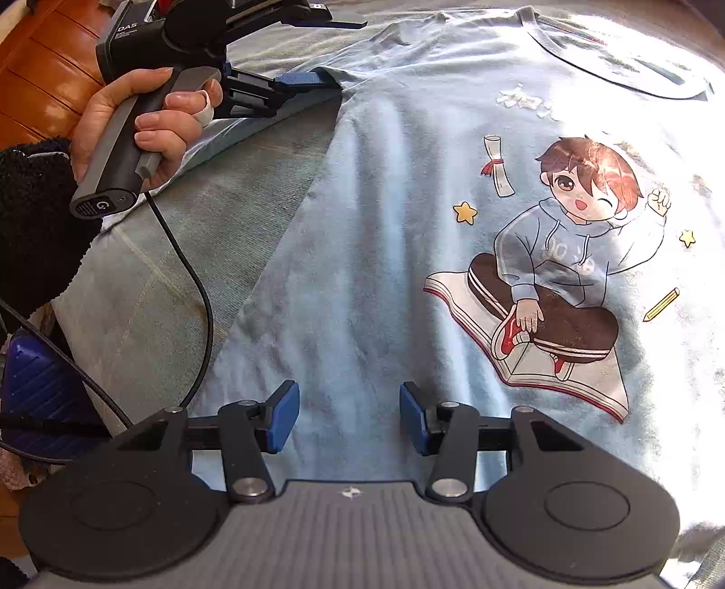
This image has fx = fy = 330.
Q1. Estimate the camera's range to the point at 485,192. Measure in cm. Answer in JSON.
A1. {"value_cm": 17.3}

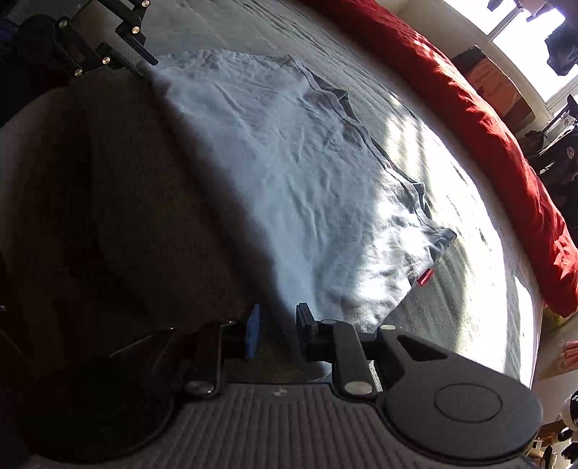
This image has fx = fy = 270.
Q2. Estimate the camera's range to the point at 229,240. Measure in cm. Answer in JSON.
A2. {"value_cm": 21.0}

